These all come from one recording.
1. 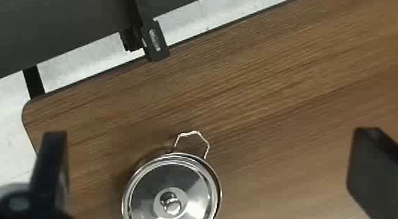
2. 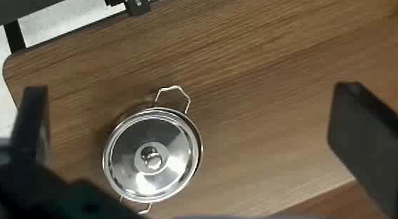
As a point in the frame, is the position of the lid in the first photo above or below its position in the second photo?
below
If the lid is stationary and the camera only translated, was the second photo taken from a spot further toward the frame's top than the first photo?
no
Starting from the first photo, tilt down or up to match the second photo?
down
